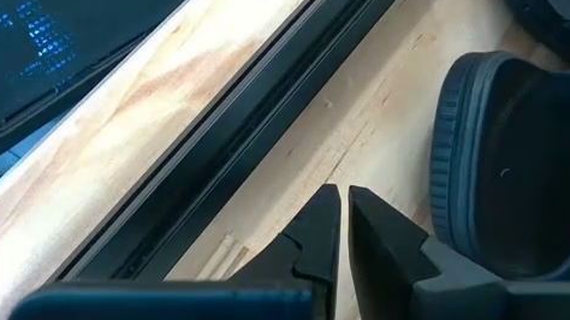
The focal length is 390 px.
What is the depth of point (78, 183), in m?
0.118
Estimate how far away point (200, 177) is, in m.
0.122
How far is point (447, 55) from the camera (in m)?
0.187
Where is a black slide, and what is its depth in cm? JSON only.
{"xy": [521, 181], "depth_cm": 15.3}
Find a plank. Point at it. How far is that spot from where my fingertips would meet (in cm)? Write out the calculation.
Where the fingertips would meet: at (350, 204), depth ≈ 11.0 cm
Plank: at (11, 242), depth ≈ 11.2 cm
Ahead = object depth - fingertip depth = 11.2 - 11.0 = 0.2 cm
Right of the fingertips ≈ -9.8 cm
Down from the fingertips ≈ 1.2 cm
Straight-line distance = √(ahead² + right² + down²) = √(0.2² + (-9.8)² + 1.2²) = 9.9 cm
